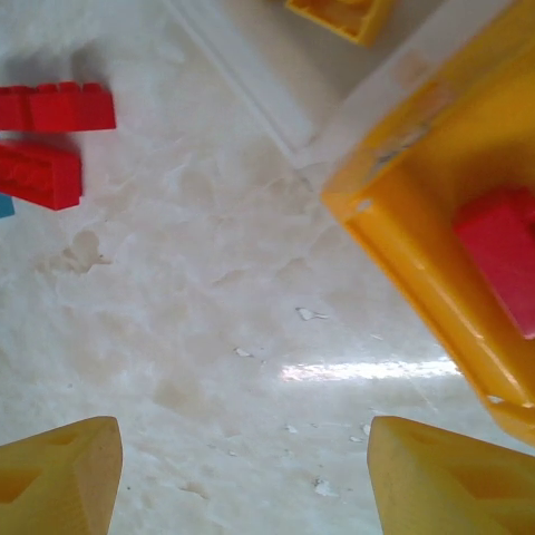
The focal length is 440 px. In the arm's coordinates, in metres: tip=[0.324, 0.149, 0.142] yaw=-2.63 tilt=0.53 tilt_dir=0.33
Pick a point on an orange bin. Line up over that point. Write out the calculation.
Orange bin: at (409, 256)
Going straight down, the gripper lands at: (387, 261)
Error right in the picture ~ 0.016 m
Error up in the picture ~ 0.018 m
Picture right, in the arm's axes = (cos(yaw), sin(yaw)) = (cos(-2.63), sin(-2.63)) = (-0.872, -0.490)
Picture up, in the arm's axes = (-sin(yaw), cos(yaw)) = (0.490, -0.872)
Move = error right * picture right + error up * picture up = 0.016 * (-0.872, -0.490) + 0.018 * (0.490, -0.872) = (-0.005, -0.024) m
New position = tip + move = (0.324, 0.149) + (-0.005, -0.024) = (0.319, 0.125) m
Distance to move = sqrt((-0.005)**2 + (-0.024)**2) = 0.025 m
Lined up already (within 0.02 m)? 0.025 >= 0.02, so no
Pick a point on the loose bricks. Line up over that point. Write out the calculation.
Loose bricks: at (25, 151)
Going straight down, the gripper lands at: (387, 261)
Error right in the picture ~ -0.210 m
Error up in the picture ~ 0.042 m
Picture right, in the arm's axes = (cos(yaw), sin(yaw)) = (cos(-2.63), sin(-2.63)) = (-0.872, -0.490)
Picture up, in the arm's axes = (-sin(yaw), cos(yaw)) = (0.490, -0.872)
Move = error right * picture right + error up * picture up = -0.210 * (-0.872, -0.490) + 0.042 * (0.490, -0.872) = (0.204, 0.066) m
New position = tip + move = (0.324, 0.149) + (0.204, 0.066) = (0.528, 0.215) m
Distance to move = sqrt(0.204**2 + 0.066**2) = 0.214 m
Lined up already (within 0.02 m)? 0.214 >= 0.02, so no
